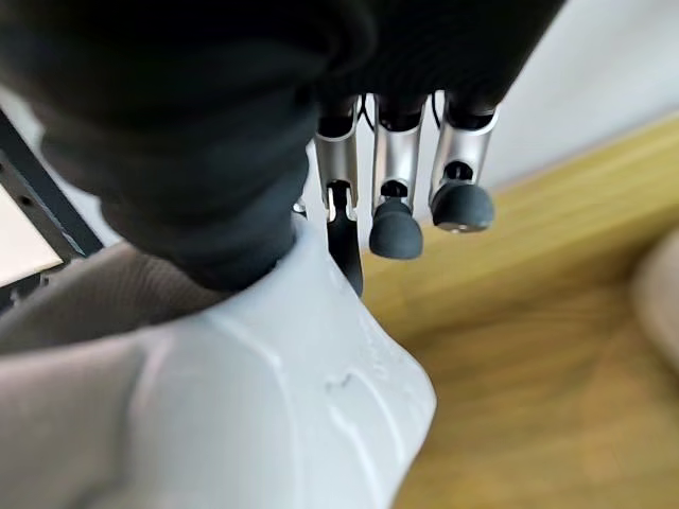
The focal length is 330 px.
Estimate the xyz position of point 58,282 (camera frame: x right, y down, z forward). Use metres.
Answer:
(-0.056, 0.002, 0.069)

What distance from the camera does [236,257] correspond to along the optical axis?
0.221ft

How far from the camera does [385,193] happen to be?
131 mm

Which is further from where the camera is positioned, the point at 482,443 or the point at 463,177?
the point at 482,443

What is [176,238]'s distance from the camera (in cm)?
6.2

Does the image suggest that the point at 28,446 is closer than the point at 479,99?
Yes

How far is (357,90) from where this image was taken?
6.5 cm

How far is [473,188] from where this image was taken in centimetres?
11.4

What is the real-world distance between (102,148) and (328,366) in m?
0.061

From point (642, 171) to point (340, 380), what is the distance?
183 mm

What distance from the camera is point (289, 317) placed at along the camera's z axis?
2.86 inches

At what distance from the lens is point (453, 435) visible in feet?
0.510

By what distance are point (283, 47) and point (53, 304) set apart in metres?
0.059

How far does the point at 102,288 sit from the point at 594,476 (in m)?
0.167

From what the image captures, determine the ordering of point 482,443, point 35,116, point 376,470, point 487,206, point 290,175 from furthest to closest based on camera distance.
point 482,443, point 487,206, point 376,470, point 290,175, point 35,116

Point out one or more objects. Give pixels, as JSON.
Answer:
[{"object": "white slipper", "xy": [266, 403]}]

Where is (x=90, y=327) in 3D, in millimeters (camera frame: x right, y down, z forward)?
(-47, 11, 66)

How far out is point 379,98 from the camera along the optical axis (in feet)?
0.364
